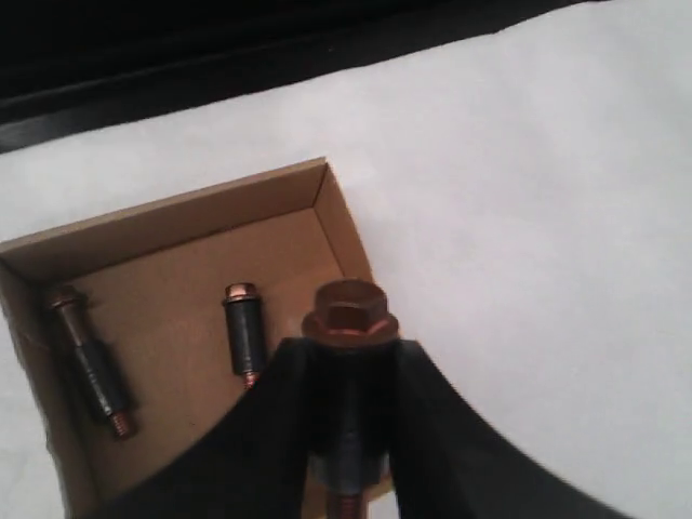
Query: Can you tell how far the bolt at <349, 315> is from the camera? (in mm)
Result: 104
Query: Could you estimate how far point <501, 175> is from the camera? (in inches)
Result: 15.9
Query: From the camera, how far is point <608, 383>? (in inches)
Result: 13.8
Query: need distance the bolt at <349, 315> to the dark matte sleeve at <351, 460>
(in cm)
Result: 3.0
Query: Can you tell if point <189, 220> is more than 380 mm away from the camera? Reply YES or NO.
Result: NO
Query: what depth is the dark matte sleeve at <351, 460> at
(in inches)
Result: 4.3
